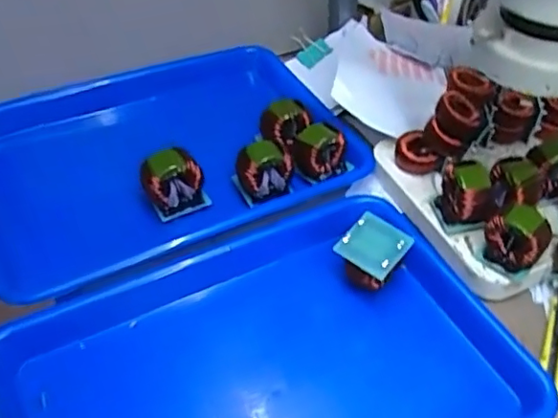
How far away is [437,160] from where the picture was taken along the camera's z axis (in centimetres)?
52.8

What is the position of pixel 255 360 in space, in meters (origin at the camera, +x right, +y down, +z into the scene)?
(-0.017, 0.116, 0.442)

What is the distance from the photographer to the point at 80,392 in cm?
42.2

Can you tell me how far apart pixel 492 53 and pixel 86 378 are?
36.5 cm

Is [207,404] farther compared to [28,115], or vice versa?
[28,115]

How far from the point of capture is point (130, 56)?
67.7cm

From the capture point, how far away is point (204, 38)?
0.676 meters

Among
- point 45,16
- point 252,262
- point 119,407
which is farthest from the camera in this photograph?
point 45,16

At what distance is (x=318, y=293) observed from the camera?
0.467 metres

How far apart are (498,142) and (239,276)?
0.957ft

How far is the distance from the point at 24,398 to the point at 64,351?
0.127 feet

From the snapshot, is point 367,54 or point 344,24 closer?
point 367,54

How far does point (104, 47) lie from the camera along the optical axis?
65.8 cm

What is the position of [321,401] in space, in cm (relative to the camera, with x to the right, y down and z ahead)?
(3.2, 14.3, 41.8)

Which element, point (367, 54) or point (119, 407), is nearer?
point (119, 407)

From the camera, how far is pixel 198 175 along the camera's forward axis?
0.524 m

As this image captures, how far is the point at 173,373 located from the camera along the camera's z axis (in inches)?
17.26

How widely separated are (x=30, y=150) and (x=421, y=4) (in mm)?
440

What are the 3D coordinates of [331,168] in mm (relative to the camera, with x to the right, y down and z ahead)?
(52, -38, 556)

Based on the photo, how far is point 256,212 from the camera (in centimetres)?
50.2

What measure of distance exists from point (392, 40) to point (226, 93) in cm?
20.7

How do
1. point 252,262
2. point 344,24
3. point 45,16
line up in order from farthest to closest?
point 344,24 → point 45,16 → point 252,262

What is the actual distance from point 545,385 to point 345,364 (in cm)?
14.6
